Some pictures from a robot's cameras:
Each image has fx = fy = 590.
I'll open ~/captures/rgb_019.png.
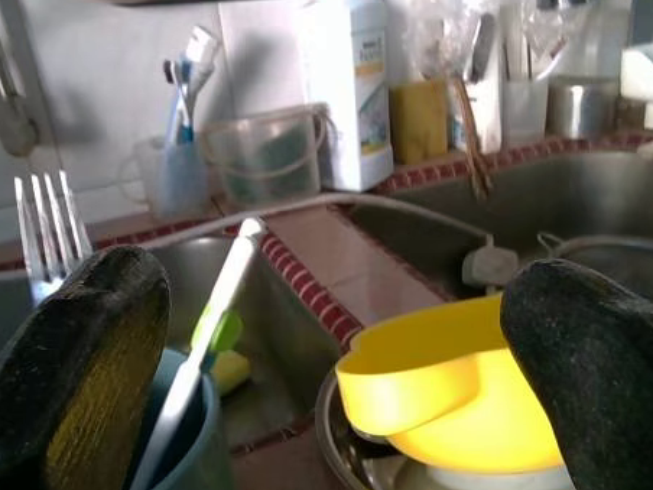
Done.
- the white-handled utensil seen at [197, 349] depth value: 19cm
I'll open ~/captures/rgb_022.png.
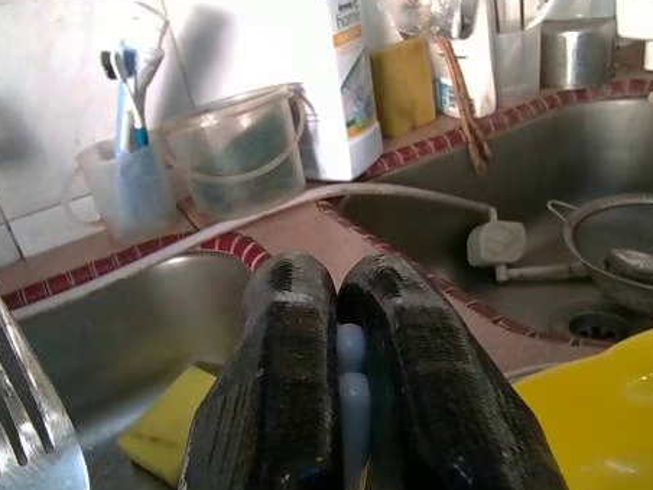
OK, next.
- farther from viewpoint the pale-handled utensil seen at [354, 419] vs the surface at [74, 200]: The surface at [74, 200]
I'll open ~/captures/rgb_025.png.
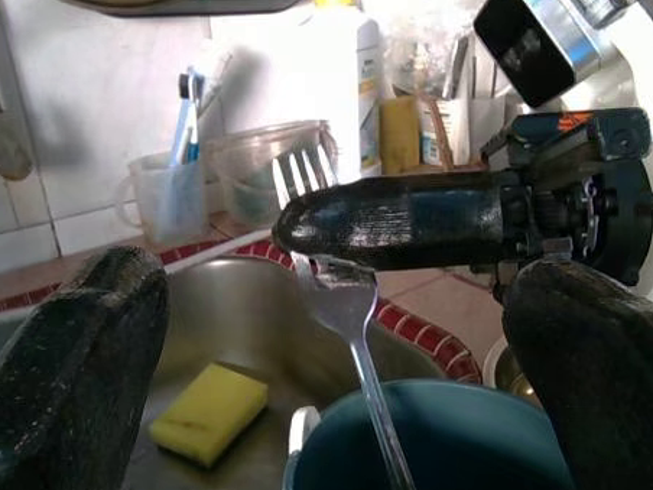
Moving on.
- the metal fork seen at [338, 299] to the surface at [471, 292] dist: 27cm
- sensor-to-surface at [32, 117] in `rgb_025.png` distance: 51cm
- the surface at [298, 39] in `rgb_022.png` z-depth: 49cm
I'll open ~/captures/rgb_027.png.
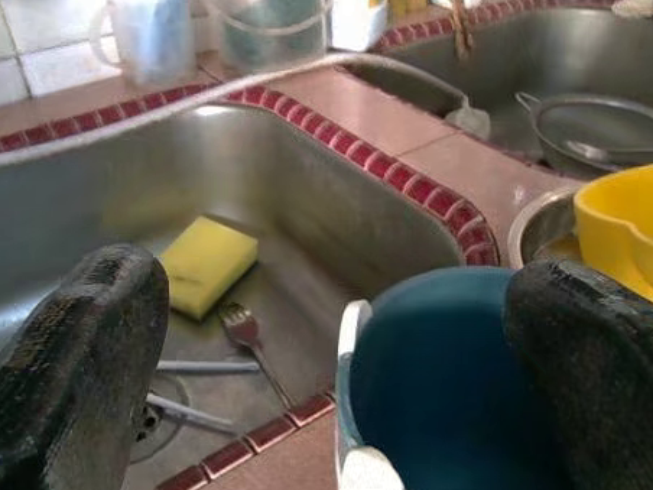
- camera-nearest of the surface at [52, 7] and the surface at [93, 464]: The surface at [93, 464]
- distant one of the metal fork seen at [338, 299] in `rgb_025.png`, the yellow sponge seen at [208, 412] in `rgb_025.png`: The yellow sponge
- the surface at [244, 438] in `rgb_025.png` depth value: 53cm
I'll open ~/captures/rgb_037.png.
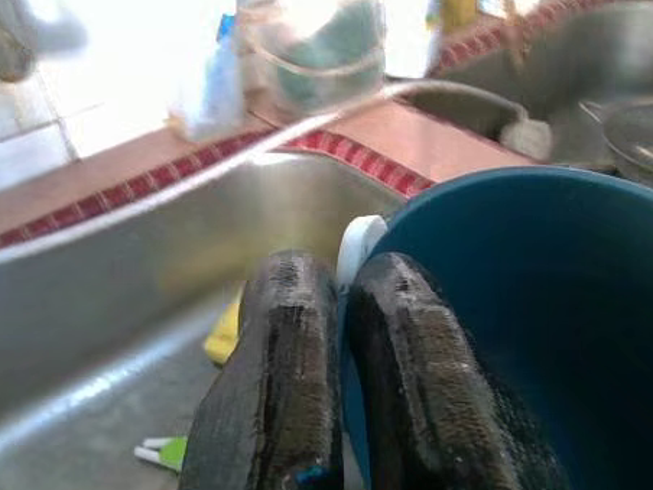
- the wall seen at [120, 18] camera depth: 44cm
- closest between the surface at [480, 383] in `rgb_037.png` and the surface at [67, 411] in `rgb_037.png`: The surface at [480, 383] in `rgb_037.png`
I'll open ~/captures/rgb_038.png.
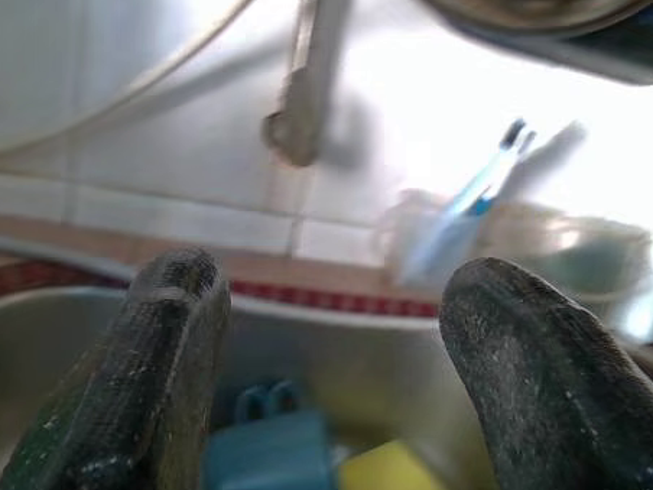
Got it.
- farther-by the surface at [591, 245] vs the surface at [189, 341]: 37cm
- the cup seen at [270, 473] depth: 39cm
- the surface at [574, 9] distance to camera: 43cm
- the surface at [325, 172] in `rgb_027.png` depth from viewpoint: 45cm
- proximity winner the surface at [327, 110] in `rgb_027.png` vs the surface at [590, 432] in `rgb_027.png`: The surface at [590, 432] in `rgb_027.png`
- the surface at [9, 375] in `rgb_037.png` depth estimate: 42cm
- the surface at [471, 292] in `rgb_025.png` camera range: 44cm
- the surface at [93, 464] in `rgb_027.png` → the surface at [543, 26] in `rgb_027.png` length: 78cm
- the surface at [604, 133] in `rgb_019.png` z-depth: 75cm
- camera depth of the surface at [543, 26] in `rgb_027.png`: 73cm
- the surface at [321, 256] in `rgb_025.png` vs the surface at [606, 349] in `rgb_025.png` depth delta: 11cm
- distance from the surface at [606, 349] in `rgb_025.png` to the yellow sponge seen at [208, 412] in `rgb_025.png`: 49cm
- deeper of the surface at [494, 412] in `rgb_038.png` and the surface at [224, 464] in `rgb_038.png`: The surface at [224, 464] in `rgb_038.png`
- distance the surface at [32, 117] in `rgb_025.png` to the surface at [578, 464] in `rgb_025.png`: 54cm
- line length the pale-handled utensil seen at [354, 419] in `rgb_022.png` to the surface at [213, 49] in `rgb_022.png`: 52cm
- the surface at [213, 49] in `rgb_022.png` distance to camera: 54cm
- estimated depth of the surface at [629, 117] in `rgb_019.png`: 77cm
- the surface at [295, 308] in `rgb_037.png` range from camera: 7cm
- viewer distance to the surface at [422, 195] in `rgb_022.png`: 57cm
